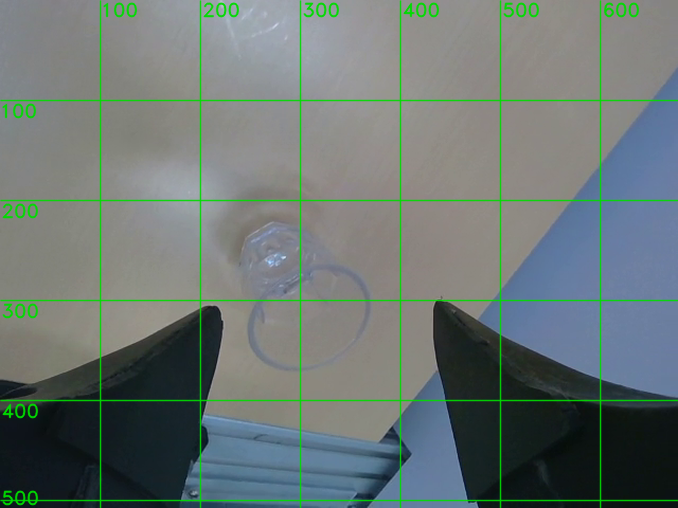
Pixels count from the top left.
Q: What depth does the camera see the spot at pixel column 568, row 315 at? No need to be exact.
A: Roughly 34 centimeters
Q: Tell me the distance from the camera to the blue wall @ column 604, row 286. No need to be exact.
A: Roughly 33 centimeters
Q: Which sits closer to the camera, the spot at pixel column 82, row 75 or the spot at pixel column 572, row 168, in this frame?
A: The spot at pixel column 82, row 75
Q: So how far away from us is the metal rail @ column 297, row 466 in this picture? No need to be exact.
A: Roughly 39 centimeters
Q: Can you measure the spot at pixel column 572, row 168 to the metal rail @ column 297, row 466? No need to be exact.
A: Roughly 36 centimeters
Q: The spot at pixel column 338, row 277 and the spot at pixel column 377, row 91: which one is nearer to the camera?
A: The spot at pixel column 377, row 91
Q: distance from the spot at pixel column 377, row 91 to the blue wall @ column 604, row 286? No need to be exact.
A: Roughly 24 centimeters
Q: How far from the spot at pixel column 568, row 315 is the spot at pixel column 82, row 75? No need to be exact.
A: Roughly 37 centimeters
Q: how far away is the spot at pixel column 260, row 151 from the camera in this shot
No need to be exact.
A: Roughly 23 centimeters
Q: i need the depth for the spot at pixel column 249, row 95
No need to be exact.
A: Roughly 21 centimeters
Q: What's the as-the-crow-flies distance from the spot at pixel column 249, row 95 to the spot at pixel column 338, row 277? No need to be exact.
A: Roughly 14 centimeters
